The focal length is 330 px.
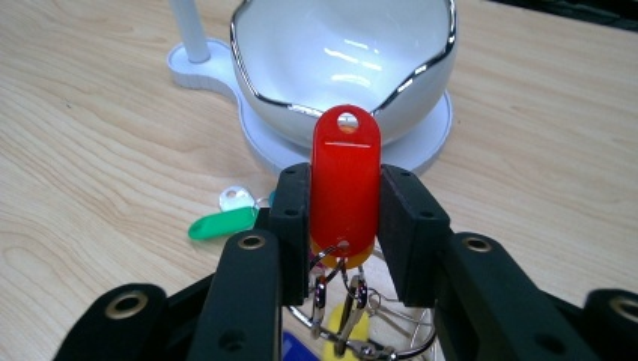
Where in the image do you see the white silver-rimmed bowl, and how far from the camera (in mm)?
[346,51], 252 mm

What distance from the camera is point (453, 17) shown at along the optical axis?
0.175 meters

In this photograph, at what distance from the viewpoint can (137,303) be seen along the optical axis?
0.195 ft

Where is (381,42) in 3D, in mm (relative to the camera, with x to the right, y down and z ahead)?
(47, -102, 242)

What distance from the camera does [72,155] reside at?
254 millimetres

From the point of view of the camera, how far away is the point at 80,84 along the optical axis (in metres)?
0.304

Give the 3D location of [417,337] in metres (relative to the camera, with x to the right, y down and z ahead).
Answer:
(0.053, 0.085, 0.174)

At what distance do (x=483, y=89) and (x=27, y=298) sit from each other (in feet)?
1.196

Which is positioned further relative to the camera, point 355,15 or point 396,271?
point 355,15

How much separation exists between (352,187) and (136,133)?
0.756 feet

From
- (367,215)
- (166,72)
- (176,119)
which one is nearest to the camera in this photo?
(367,215)

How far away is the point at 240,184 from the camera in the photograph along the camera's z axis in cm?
23.4

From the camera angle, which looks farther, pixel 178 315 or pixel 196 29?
pixel 196 29

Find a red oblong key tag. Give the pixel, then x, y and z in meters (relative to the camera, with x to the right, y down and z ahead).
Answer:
(346, 181), at (0.009, 0.000, 0.105)

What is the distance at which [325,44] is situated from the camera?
25.3 centimetres

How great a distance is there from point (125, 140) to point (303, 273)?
243mm

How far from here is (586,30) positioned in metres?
0.340

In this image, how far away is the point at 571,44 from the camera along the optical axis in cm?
32.7

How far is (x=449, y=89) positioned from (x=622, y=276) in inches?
7.10
